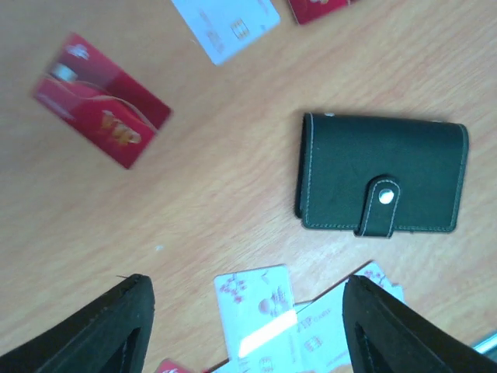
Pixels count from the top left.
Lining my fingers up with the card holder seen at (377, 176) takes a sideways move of 0.083m to the right.
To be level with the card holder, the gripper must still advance 0.111m.
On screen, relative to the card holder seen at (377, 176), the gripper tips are lower.
